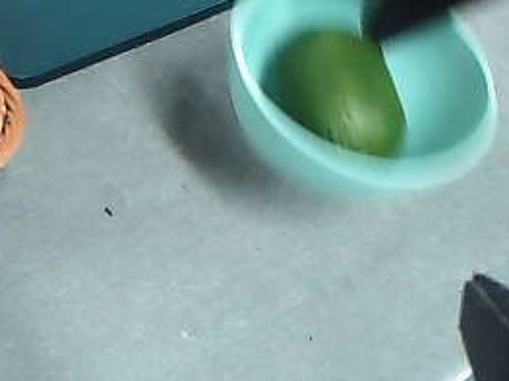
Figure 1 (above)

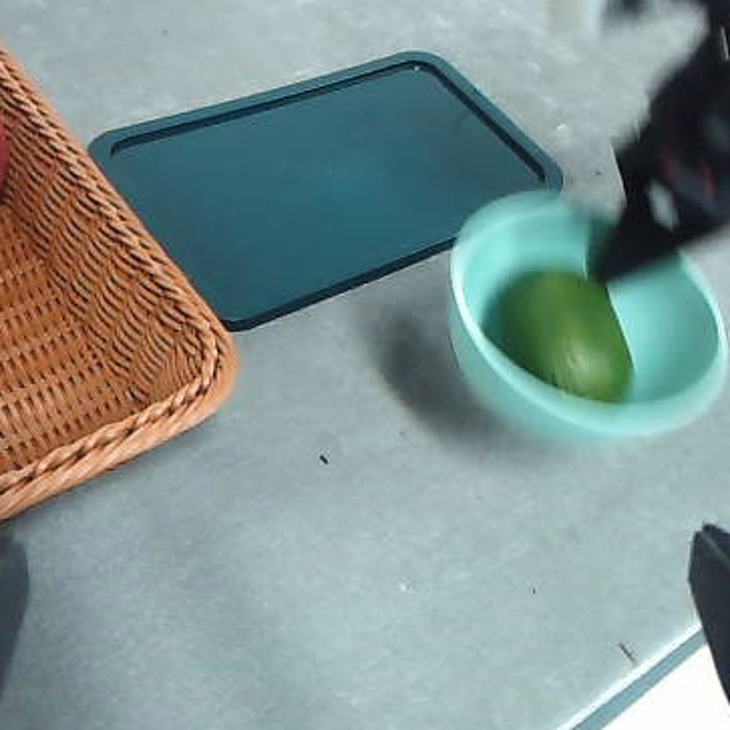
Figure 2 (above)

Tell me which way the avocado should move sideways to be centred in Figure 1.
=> left
